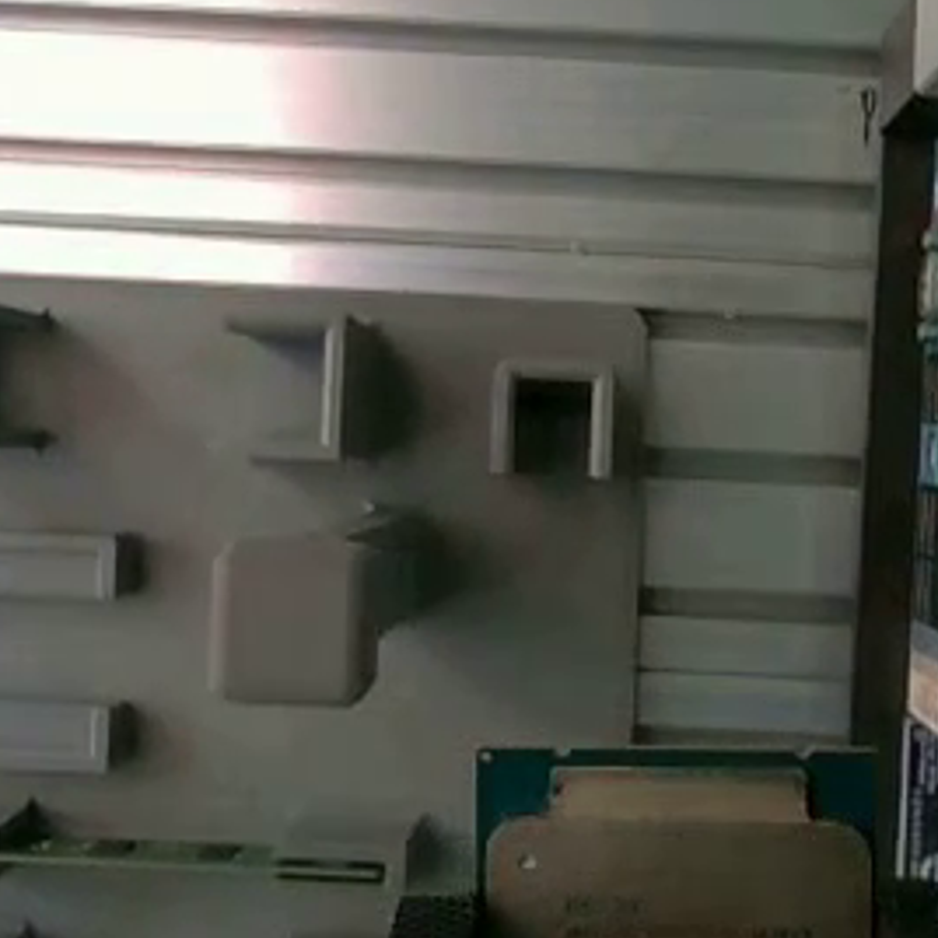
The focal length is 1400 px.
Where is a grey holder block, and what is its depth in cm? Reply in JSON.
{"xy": [306, 603], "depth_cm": 25.4}
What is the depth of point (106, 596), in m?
0.382
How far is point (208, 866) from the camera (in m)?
0.375
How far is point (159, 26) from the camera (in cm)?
40.4
